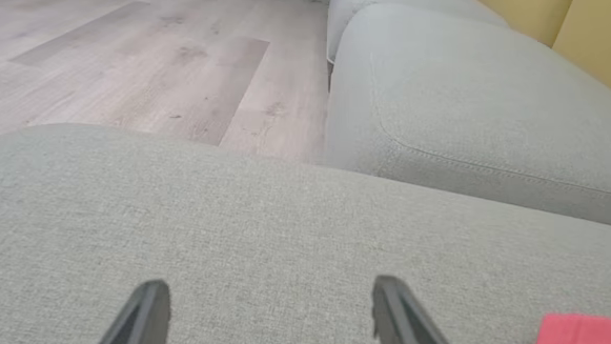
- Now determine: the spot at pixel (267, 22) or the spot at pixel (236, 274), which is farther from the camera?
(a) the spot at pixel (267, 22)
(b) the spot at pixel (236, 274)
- (a) the spot at pixel (267, 22)
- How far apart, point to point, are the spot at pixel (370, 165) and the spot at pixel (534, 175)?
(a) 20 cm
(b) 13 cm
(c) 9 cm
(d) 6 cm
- (a) 20 cm
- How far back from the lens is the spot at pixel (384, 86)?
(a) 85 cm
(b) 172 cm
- (a) 85 cm
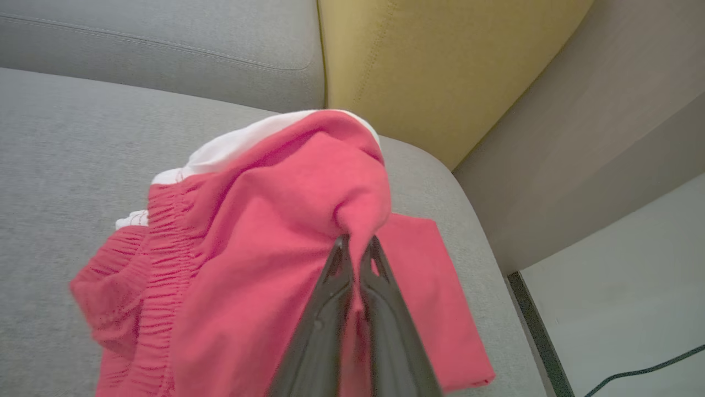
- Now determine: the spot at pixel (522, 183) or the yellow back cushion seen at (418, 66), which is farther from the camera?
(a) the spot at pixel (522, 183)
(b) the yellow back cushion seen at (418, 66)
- (a) the spot at pixel (522, 183)
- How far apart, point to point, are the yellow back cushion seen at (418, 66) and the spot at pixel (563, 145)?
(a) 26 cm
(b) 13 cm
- (a) 26 cm
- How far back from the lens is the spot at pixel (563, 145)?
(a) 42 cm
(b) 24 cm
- (a) 42 cm
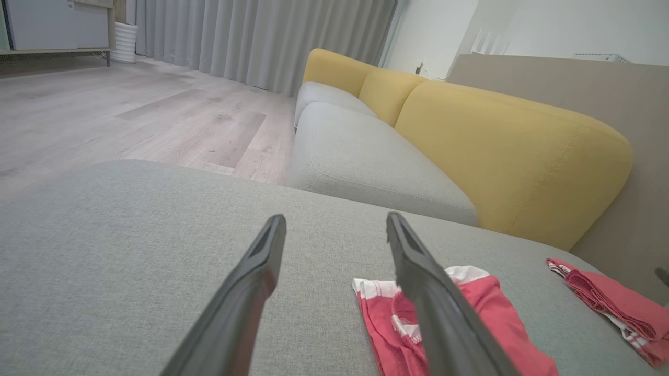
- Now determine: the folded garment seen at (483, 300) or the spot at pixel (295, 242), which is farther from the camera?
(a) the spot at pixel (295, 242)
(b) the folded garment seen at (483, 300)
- (a) the spot at pixel (295, 242)
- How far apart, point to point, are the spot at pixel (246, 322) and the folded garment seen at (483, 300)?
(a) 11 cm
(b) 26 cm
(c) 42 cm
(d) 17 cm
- (b) 26 cm
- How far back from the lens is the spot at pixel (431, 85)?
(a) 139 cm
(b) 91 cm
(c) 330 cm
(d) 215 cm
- (a) 139 cm
